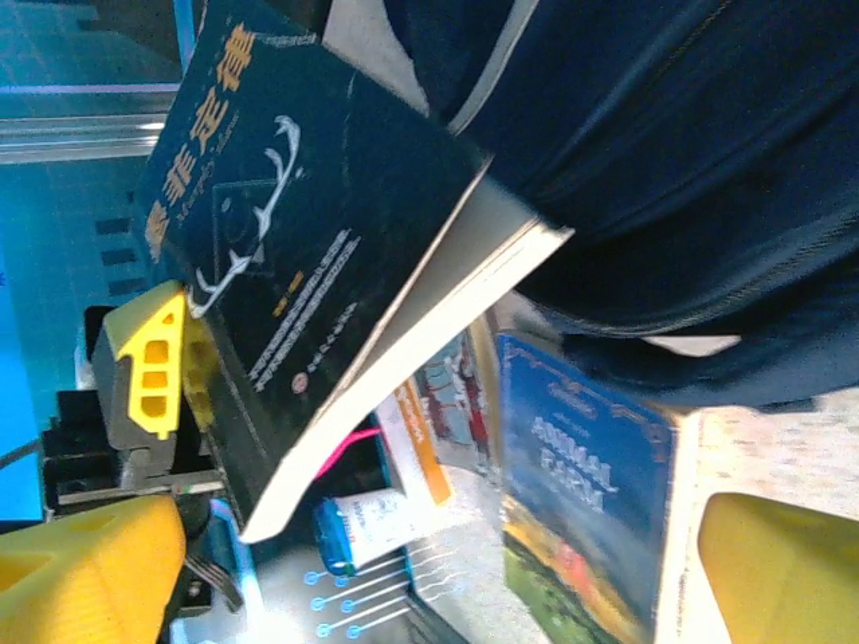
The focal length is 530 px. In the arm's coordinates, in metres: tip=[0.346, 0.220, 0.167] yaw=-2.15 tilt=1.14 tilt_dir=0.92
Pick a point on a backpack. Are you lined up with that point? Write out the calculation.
Backpack: at (673, 161)
Spot straight below the gripper: (818, 391)
Offset right in the image ≈ -0.056 m
Offset up in the image ≈ 0.052 m
Image right, in the arm's axes = (cos(yaw), sin(yaw)) = (cos(-2.15), sin(-2.15)) = (-0.547, -0.837)
Image up, in the arm's axes = (-sin(yaw), cos(yaw)) = (0.837, -0.547)
Move = offset right × image right + offset up × image up = -0.056 × (-0.547, -0.837) + 0.052 × (0.837, -0.547) = (0.074, 0.018) m
Goal = tip + move = (0.346, 0.220) + (0.074, 0.018) = (0.420, 0.238) m
Length of the move = √(0.074² + 0.018²) = 0.076 m
Lined up (within 0.02 m)? 0.076 ≥ 0.02, so no
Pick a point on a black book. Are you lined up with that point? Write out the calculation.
Black book: at (294, 242)
Spot straight below the gripper: (818, 391)
Offset right in the image ≈ -0.110 m
Offset up in the image ≈ 0.027 m
Image right, in the arm's axes = (cos(yaw), sin(yaw)) = (cos(-2.15), sin(-2.15)) = (-0.547, -0.837)
Image up, in the arm's axes = (-sin(yaw), cos(yaw)) = (0.837, -0.547)
Move = offset right × image right + offset up × image up = -0.110 × (-0.547, -0.837) + 0.027 × (0.837, -0.547) = (0.083, 0.077) m
Goal = tip + move = (0.346, 0.220) + (0.083, 0.077) = (0.429, 0.297) m
Length of the move = √(0.083² + 0.077²) = 0.113 m
Lined up (within 0.02 m)? 0.113 ≥ 0.02, so no
